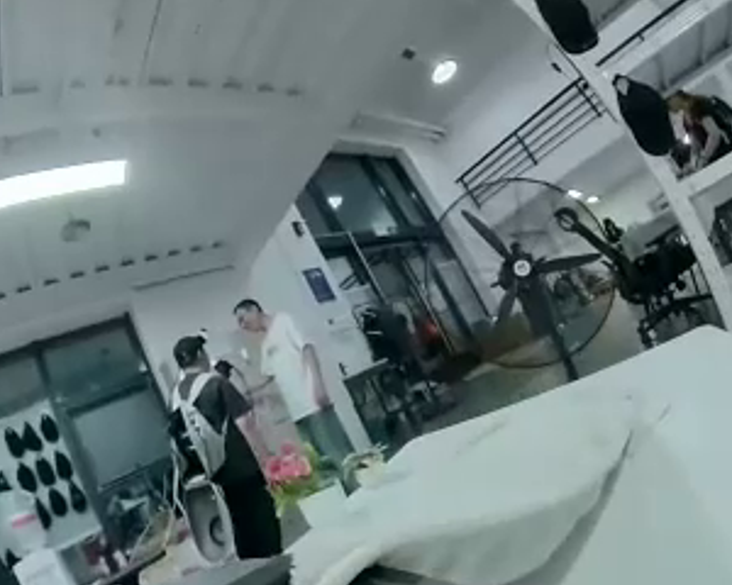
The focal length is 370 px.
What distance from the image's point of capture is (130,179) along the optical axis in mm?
2289

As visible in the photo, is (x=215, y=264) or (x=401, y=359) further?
(x=401, y=359)

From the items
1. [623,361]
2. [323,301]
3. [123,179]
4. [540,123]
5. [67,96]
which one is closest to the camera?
[623,361]

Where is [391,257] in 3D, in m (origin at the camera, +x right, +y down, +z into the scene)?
(0.417, -0.576, 6.117)

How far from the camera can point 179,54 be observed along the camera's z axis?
5.776 ft

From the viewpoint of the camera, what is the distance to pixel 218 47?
187.5 cm

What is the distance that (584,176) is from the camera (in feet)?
20.95

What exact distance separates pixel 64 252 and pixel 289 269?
240.0 centimetres

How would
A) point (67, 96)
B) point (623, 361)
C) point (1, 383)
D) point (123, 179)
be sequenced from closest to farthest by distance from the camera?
point (623, 361) < point (67, 96) < point (123, 179) < point (1, 383)

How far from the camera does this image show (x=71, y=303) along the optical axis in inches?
103.80

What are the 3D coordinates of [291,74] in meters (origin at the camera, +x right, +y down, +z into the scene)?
(-0.449, -1.477, 2.362)

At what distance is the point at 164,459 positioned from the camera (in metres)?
2.75

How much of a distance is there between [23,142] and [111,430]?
7.875 feet

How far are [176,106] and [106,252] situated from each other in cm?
160.1

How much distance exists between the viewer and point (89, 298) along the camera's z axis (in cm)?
274.8

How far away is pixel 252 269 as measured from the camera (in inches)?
156.36

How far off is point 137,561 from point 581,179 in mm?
7848

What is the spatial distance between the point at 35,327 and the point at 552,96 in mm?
8224

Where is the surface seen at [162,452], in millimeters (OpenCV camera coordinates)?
(-1831, 1392, 2772)

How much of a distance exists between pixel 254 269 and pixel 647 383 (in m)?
3.91

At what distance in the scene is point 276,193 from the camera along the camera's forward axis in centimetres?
323.4

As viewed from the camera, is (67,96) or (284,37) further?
(284,37)
